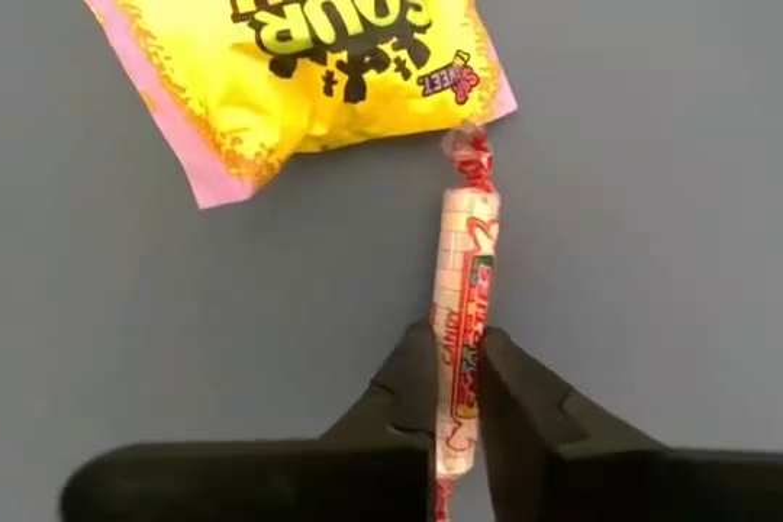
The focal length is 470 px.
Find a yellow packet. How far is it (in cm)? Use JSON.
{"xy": [274, 79], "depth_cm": 7.6}
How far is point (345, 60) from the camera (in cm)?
7.8
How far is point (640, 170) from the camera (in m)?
0.110
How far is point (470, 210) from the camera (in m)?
0.097
